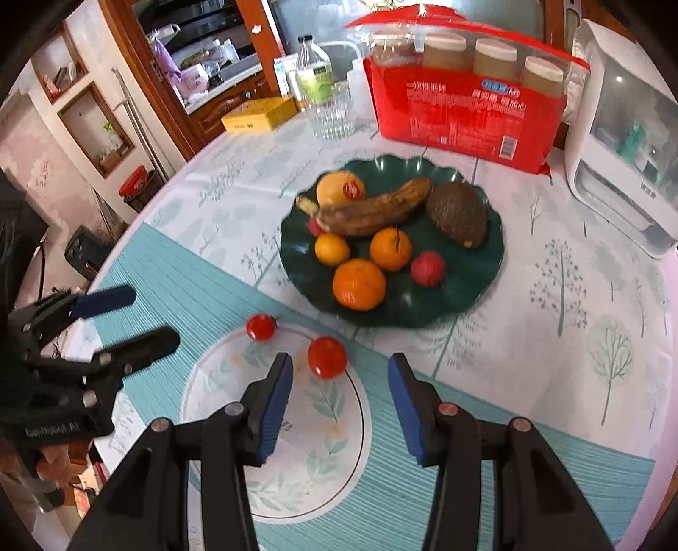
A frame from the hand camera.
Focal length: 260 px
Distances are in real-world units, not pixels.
<question>Distance between the spot at (488,98) and the spot at (497,221) please
Answer in a sentence.</question>
<answer>Between the spot at (488,98) and the spot at (497,221), the distance is 0.173 meters.</answer>
<question>Distance between the spot at (459,109) and the spot at (480,230) please
Answer in a sentence.</question>
<answer>Between the spot at (459,109) and the spot at (480,230), the distance is 0.196 meters.</answer>
<question>Distance between the spot at (335,312) and the spot at (220,228) please
Answer in a sentence.</question>
<answer>Between the spot at (335,312) and the spot at (220,228), the distance is 0.244 meters.</answer>
<question>Order the spot at (220,228) and the spot at (412,209) by distance to the camera: which is closest? Answer in a sentence.</question>
<answer>Between the spot at (220,228) and the spot at (412,209), the one more in the foreground is the spot at (412,209).</answer>
